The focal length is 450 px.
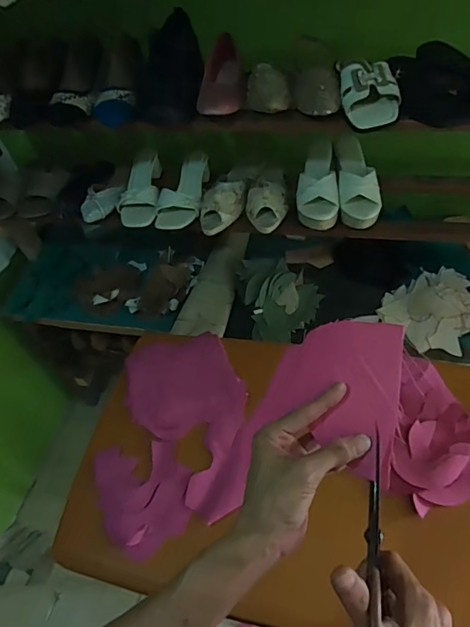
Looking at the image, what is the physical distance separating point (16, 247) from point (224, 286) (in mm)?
661

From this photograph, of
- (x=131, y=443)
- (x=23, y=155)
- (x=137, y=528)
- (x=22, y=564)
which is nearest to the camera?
(x=137, y=528)

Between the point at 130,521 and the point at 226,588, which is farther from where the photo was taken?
the point at 130,521

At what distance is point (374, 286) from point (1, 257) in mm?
1018

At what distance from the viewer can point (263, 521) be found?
1.192 feet

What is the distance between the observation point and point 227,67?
0.84 metres

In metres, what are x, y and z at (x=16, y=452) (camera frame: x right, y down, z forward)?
(-0.698, 0.445, 1.423)

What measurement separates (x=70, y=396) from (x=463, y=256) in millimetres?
1329

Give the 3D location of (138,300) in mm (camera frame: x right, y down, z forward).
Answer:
(-253, -35, 1170)

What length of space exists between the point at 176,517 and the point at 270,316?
0.49m

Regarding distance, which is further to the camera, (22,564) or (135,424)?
(22,564)

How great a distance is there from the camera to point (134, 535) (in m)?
0.72

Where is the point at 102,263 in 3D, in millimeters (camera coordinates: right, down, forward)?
(-371, -139, 1251)

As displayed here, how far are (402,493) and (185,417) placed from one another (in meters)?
0.39

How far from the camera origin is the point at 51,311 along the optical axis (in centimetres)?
120.4

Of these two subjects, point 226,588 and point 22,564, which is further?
point 22,564

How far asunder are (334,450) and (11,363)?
119.7cm

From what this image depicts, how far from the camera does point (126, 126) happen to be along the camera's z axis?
771 millimetres

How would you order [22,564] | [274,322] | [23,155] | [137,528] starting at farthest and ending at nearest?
1. [22,564]
2. [23,155]
3. [274,322]
4. [137,528]

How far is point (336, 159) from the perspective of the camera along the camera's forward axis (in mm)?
950

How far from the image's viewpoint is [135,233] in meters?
1.26

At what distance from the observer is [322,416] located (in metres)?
0.42

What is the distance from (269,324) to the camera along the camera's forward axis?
1.05m
